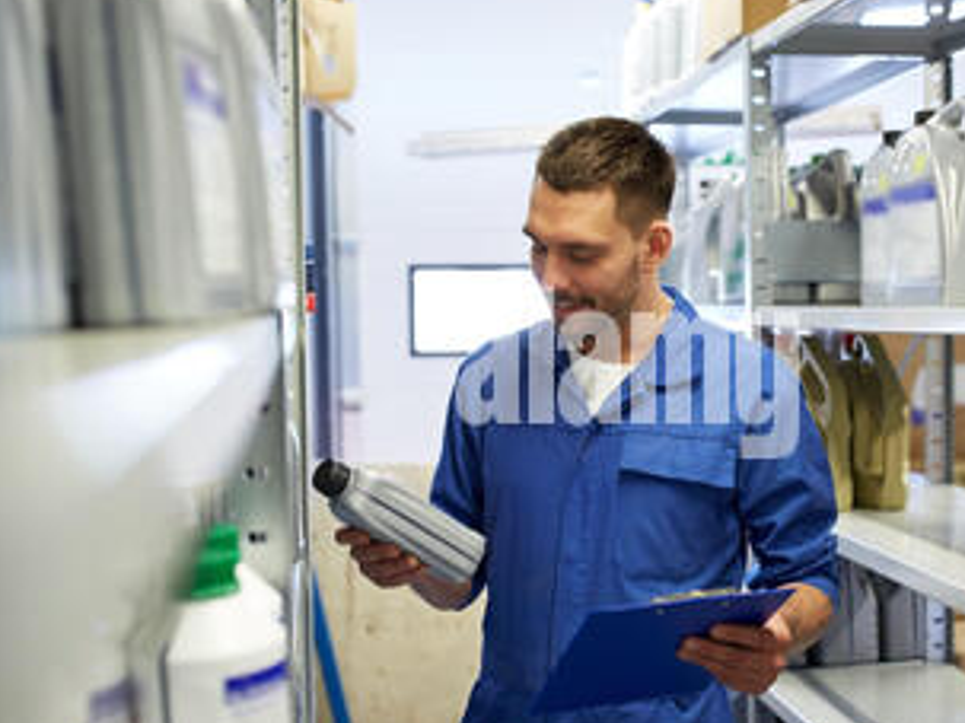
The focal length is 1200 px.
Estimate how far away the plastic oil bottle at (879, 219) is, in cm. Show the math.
Opposite edges: (883, 134), (873, 305)
Actual span ≈ 35.9 cm
Apparent span = √((883 − 873)² + (305 − 134)²) = 171 px
Distance = focal length × actual span / apparent span = 1200 × 35.9 / 171 = 251.9 cm
